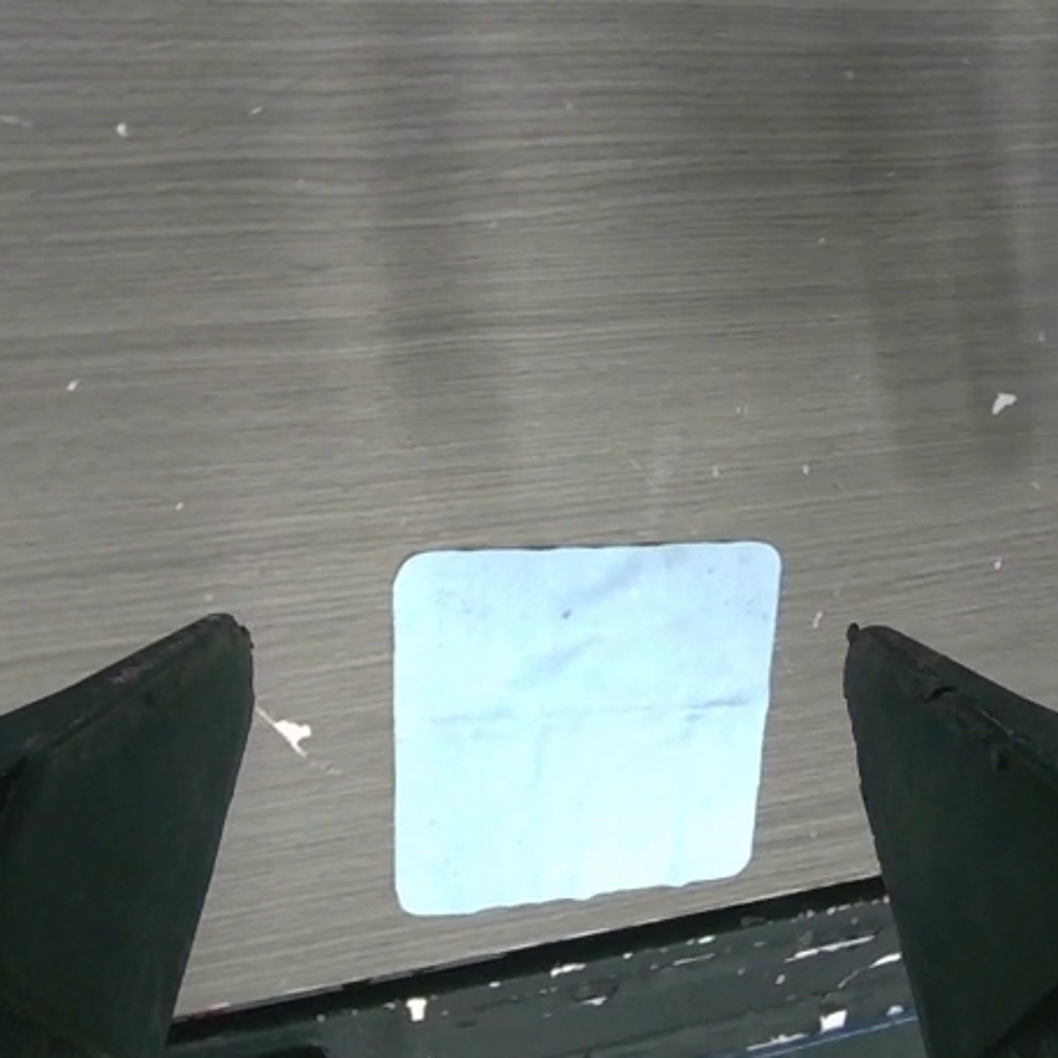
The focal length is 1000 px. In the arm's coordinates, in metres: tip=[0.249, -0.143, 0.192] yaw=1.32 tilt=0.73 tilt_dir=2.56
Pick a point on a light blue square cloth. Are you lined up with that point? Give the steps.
Light blue square cloth: pixel (579, 654)
Where the gripper would land, going straight down: (396, 475)
Error right in the picture: about 0.061 m
Error up in the picture: about -0.065 m
Picture right, in the arm's axes = (cos(yaw), sin(yaw)) = (cos(1.32), sin(1.32)) = (0.248, 0.969)
Picture up, in the arm's axes = (-sin(yaw), cos(yaw)) = (-0.969, 0.248)
Move = error right * picture right + error up * picture up = 0.061 * (0.248, 0.969) + (-0.065) * (-0.969, 0.248) = (0.078, 0.043) m
Goal = tip + move = (0.249, -0.143) + (0.078, 0.043) = (0.327, -0.100) m
Length of the move = sqrt(0.078^2 + 0.043^2) = 0.089 m
Lined up (within 0.02 m)? 0.089 >= 0.02, so no
